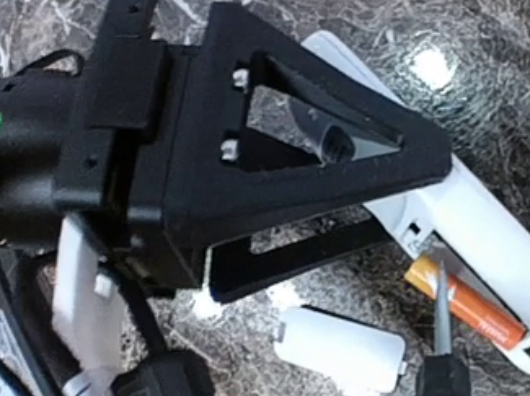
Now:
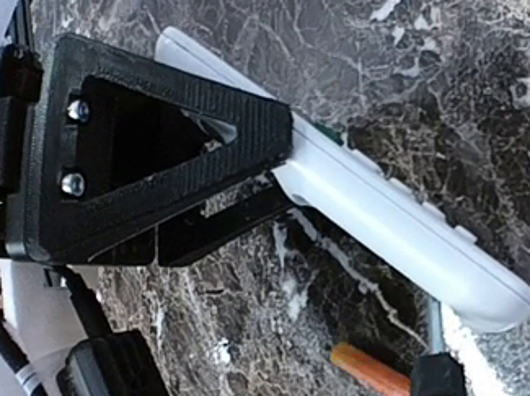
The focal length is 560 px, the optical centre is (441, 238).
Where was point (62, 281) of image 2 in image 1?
moved
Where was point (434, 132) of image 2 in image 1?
[477, 21]
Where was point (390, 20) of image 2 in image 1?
out of view
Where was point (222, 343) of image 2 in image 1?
hidden
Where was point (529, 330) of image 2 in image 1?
out of view
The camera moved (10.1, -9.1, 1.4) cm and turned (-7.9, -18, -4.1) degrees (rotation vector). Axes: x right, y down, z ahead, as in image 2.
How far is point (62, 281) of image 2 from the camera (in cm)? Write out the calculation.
In image 1: it moved, so can't triangulate
Estimated depth ≈ 17.1 cm
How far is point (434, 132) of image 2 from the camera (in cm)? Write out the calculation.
In image 1: (477, 21)
Lens distortion: too large to triangulate
Estimated depth ≈ 20.0 cm
